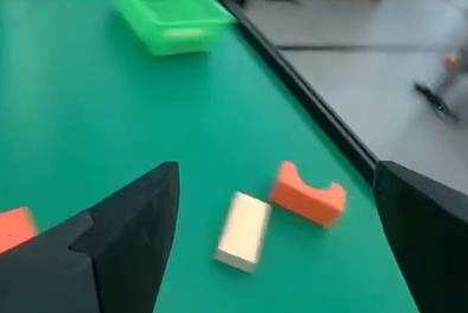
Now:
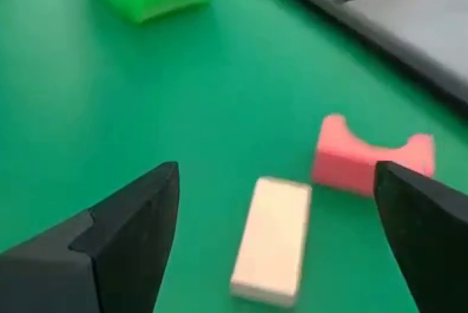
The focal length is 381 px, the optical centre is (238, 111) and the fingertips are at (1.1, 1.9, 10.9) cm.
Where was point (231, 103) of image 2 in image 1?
[217, 137]
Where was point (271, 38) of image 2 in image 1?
[250, 93]
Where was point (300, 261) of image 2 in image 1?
[260, 245]
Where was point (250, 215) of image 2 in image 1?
[230, 211]
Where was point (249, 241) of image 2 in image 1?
[229, 227]
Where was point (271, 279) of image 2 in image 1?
[242, 252]
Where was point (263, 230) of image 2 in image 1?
[239, 223]
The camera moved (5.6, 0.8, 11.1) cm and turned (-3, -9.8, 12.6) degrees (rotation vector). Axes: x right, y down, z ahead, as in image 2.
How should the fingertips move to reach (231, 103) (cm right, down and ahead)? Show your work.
In image 1: (217, 137)
Lens distortion: small
Without the rotation = (217, 137) rotated by (3, 9.8, -12.6) degrees = (286, 114)
Disparity in x = 286 - 231 = 55 px
Pixels from centre = 286 - 238 = 48 px
Depth = (focal length · move right - pixels from centre · move ahead) / disparity = (381 · 5.6 - 48 · 11.1) / 55 = (2133.6 - 532.8) / 55 = 1600.8 / 55 = 29.1 cm
Right of the camera = (x - centre x) · depth / focal length = (231 - 238) · 29.1 / 381 = -0.5 cm
Down from the camera = (y - centre y) · depth / focal length = (103 - 111) · 29.1 / 381 = -0.6 cm
From the fingertips = (right, down, depth) - fingertips = (-0.5, -0.6, 29.1) - (1.1, 1.9, 10.9) = (-1.6, -2.5, 18.2) cm
Between the fingers? no
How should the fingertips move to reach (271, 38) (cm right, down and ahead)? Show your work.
In image 1: (250, 93)
Lens distortion: small
Without the rotation = (250, 93) rotated by (3, 9.8, -12.6) degrees = (309, 63)
Disparity in x = 309 - 271 = 38 px
Pixels from centre = 309 - 238 = 71 px
Depth = (focal length · move right - pixels from centre · move ahead) / disparity = (381 · 5.6 - 71 · 11.1) / 38 = (2133.6 - 788.1) / 38 = 1345.5 / 38 = 35.4 cm
Right of the camera = (x - centre x) · depth / focal length = (271 - 238) · 35.4 / 381 = 3.1 cm
Down from the camera = (y - centre y) · depth / focal length = (38 - 111) · 35.4 / 381 = -6.8 cm
From the fingertips = (right, down, depth) - fingertips = (3.1, -6.8, 35.4) - (1.1, 1.9, 10.9) = (2.0, -8.7, 24.5) cm
Between the fingers? no
